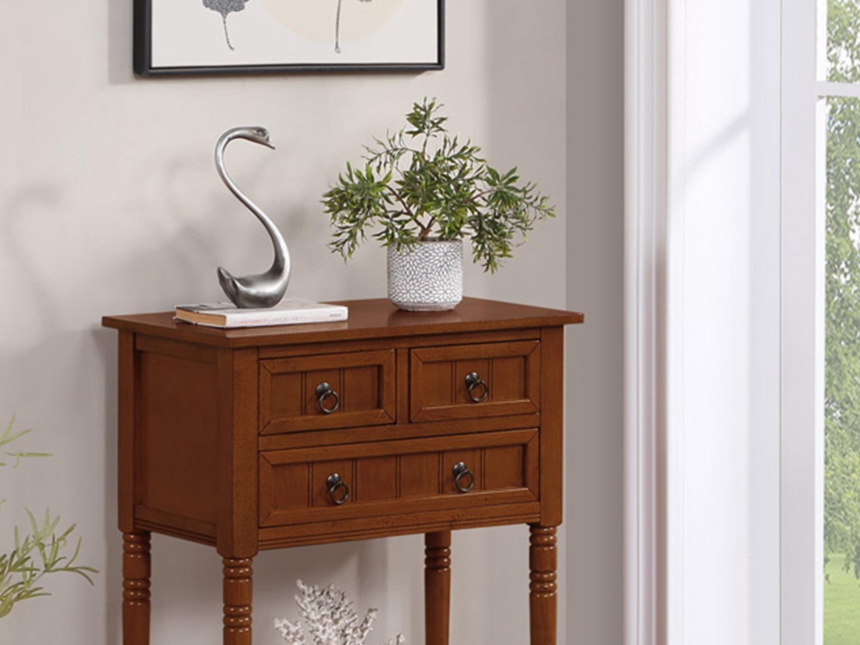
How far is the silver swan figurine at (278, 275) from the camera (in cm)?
573.7
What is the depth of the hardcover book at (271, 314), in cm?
559.3
